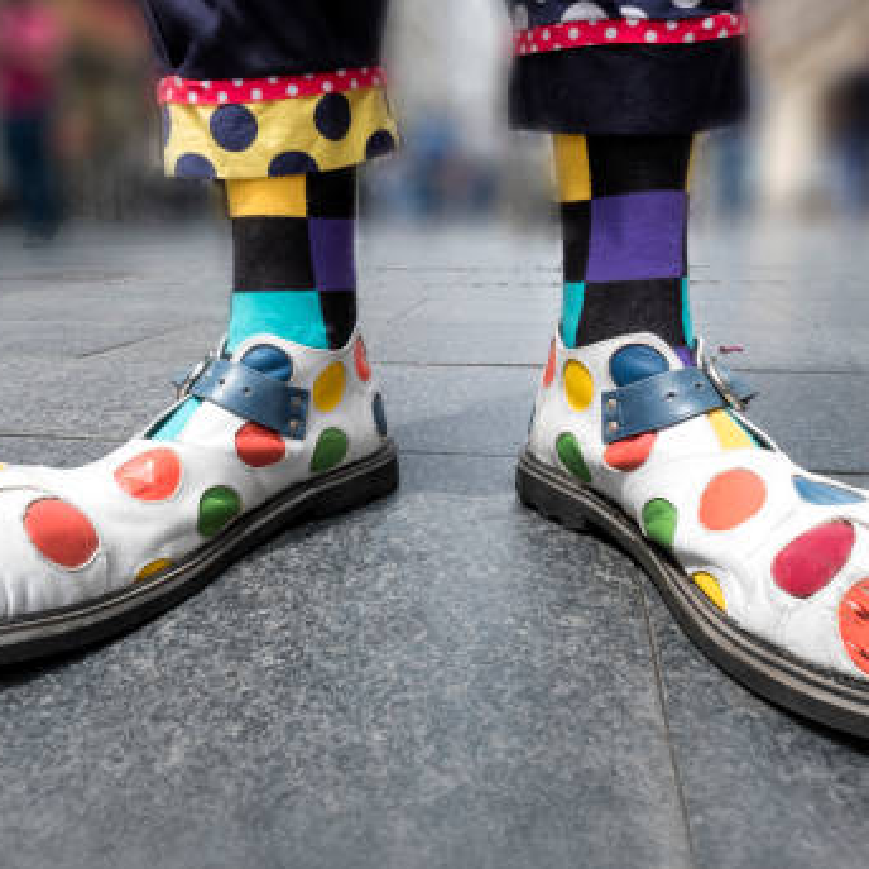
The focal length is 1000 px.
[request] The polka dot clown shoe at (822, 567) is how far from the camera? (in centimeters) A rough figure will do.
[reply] I'd estimate 60 centimeters.
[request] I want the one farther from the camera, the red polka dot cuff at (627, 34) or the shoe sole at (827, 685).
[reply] I'd go with the red polka dot cuff.
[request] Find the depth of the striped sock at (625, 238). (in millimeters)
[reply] That's 786 millimeters.
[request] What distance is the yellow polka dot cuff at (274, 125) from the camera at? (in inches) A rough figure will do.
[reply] 30 inches.
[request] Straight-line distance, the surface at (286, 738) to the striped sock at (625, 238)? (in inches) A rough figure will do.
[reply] I'd say 18 inches.
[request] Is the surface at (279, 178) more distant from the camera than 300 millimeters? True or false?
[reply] True
